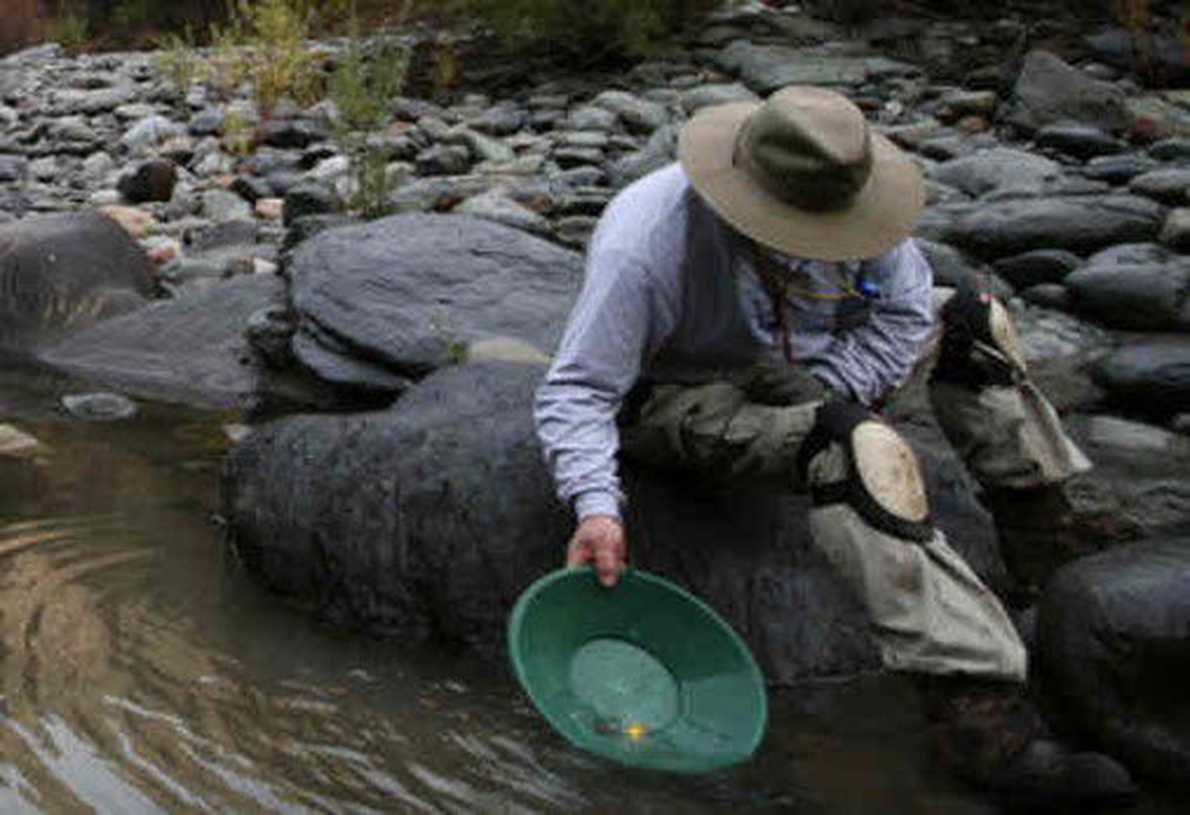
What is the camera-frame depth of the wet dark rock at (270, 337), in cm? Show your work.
Opposite edges: (272, 305), (272, 369)
Actual size parallel to the image plane ≈ 23.7 cm
Size in the image = 369 - 305 = 64 px
Focal length ≈ 1350 px
Depth = focal length * actual size / size in the image = 1350 * 23.7 / 64 = 499.9 cm
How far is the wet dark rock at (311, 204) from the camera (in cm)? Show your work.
Opposite edges: (282, 215), (340, 198)
Actual size parallel to the image plane ≈ 28.0 cm
Size in the image = sqrt((340 - 282)^2 + (215 - 198)^2) = 60 px
Depth = focal length * actual size / size in the image = 1350 * 28.0 / 60 = 630.0 cm
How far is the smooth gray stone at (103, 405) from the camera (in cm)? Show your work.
Opposite edges: (61, 406), (137, 406)
Actual size parallel to the image plane ≈ 26.3 cm
Size in the image = 137 - 61 = 76 px
Depth = focal length * actual size / size in the image = 1350 * 26.3 / 76 = 467.2 cm
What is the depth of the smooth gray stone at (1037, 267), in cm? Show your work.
Opposite edges: (998, 274), (1082, 259)
Actual size parallel to the image plane ≈ 35.0 cm
Size in the image = sqrt((1082 - 998)^2 + (274 - 259)^2) = 85 px
Depth = focal length * actual size / size in the image = 1350 * 35.0 / 85 = 555.9 cm
